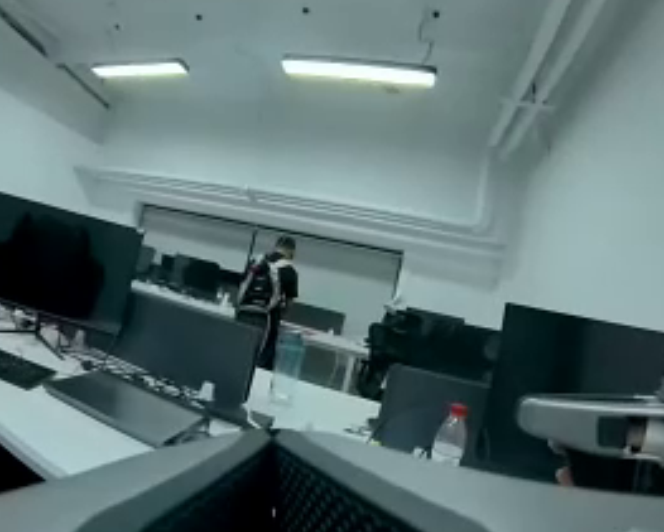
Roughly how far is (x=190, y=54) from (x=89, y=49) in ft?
4.483

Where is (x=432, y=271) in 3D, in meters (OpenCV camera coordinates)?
(1.063, 0.057, 4.015)

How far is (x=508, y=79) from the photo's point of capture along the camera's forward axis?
10.585 feet

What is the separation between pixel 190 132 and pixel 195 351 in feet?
13.800

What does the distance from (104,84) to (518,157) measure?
546.4 centimetres

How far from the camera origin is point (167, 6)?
293.5 cm

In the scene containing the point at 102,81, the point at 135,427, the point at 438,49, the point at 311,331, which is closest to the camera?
the point at 135,427

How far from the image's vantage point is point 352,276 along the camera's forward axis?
4.246 m

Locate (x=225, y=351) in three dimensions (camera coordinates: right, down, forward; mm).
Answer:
(-306, 256, 1073)

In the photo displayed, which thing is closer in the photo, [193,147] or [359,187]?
[359,187]

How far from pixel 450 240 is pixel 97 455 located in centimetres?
370.3

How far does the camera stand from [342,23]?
9.747 ft

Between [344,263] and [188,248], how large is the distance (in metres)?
2.070

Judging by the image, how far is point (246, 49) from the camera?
3487 mm

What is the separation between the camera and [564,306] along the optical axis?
2369mm

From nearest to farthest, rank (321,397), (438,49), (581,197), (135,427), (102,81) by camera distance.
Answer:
1. (135,427)
2. (321,397)
3. (581,197)
4. (438,49)
5. (102,81)

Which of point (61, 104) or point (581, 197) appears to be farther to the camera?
point (61, 104)

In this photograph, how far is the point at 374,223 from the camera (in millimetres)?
3846

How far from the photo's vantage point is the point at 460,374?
1.691 m

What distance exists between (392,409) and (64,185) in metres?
5.169

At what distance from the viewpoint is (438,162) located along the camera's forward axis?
12.858ft

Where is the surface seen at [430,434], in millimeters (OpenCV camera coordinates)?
(261, 436, 953)

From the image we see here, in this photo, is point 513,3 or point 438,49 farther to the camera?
point 438,49
